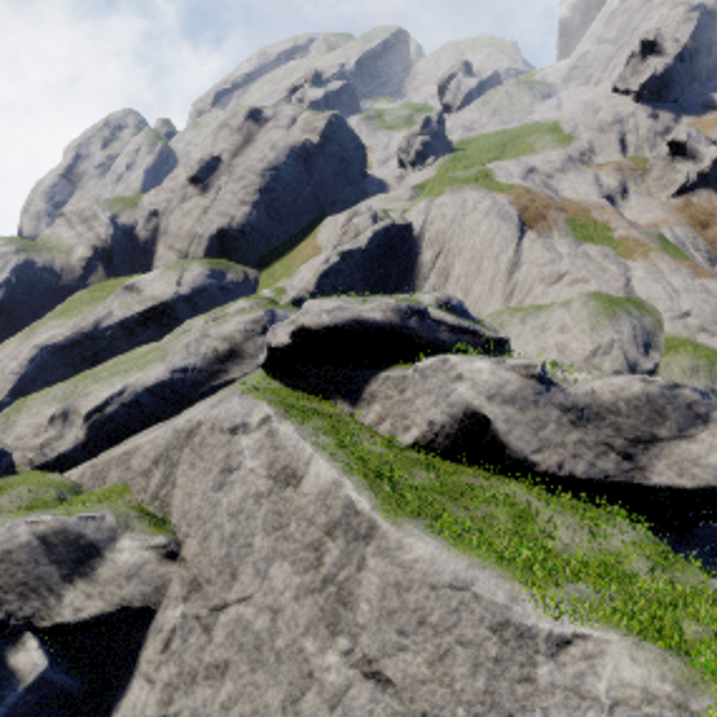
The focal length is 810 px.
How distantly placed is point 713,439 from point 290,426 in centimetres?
1570

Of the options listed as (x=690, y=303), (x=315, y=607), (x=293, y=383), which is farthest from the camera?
(x=690, y=303)

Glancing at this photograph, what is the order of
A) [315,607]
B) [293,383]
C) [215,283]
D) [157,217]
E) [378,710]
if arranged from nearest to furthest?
1. [378,710]
2. [315,607]
3. [293,383]
4. [215,283]
5. [157,217]

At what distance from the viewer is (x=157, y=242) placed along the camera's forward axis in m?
73.0

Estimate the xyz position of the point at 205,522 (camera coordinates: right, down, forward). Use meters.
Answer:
(-5.75, 5.80, 29.79)

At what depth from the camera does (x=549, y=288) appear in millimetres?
53165

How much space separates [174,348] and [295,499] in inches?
784

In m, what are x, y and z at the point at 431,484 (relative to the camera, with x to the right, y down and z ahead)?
(2.16, 3.97, 28.22)

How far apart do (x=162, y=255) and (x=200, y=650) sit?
49634mm

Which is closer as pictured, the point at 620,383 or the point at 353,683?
the point at 353,683

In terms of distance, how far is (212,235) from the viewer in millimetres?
70594

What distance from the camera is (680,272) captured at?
180 ft

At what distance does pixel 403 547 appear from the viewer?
78.1 feet

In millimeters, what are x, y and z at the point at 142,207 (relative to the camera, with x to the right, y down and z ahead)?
(-20767, -14434, 73429)

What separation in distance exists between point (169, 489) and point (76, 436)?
1088cm

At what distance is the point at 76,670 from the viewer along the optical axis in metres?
31.1

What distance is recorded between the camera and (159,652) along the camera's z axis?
30.0m

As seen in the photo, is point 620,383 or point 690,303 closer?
point 620,383

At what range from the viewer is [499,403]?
30.3 meters

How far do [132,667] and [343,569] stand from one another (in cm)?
1130

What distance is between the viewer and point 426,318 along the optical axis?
33.4 meters

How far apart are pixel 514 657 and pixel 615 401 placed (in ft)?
45.3

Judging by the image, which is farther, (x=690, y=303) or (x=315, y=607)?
(x=690, y=303)
